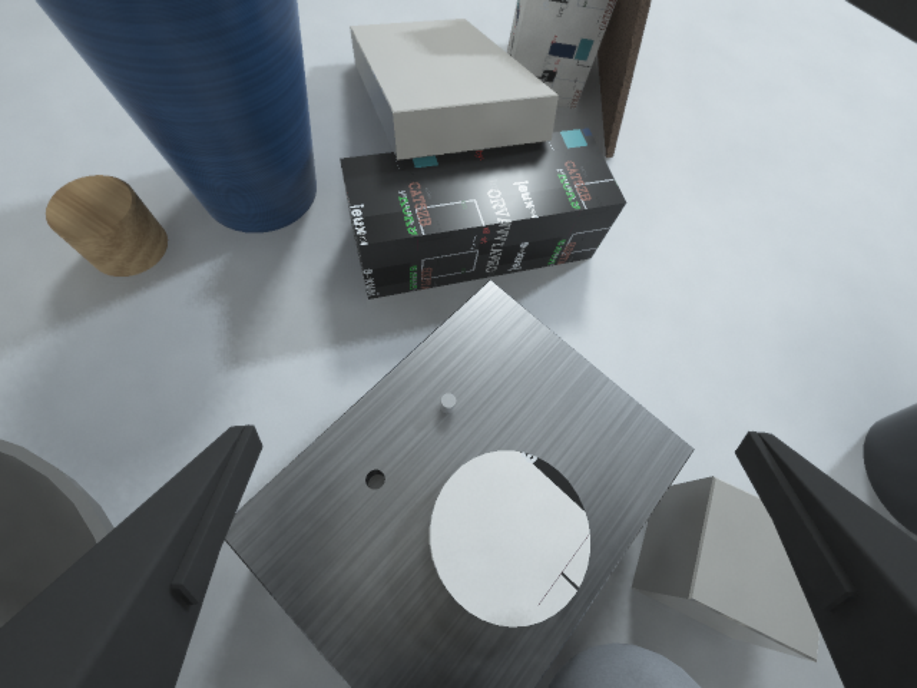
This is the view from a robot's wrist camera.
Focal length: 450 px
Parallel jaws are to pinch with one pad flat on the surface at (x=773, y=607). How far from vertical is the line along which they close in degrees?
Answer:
0
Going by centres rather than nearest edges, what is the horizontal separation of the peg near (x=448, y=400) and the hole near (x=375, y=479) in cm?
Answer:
3
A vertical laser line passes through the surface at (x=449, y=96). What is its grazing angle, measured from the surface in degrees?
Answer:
70
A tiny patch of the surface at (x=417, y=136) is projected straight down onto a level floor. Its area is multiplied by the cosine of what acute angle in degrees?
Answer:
70
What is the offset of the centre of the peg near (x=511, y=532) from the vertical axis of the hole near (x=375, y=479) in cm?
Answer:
4
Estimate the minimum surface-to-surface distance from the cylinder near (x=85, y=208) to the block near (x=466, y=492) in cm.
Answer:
13
